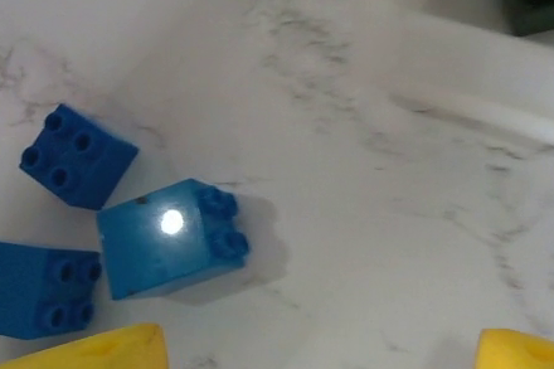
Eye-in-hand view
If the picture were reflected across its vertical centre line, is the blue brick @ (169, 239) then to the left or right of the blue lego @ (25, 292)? Left
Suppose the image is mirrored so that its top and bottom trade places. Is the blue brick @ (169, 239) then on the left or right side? Left
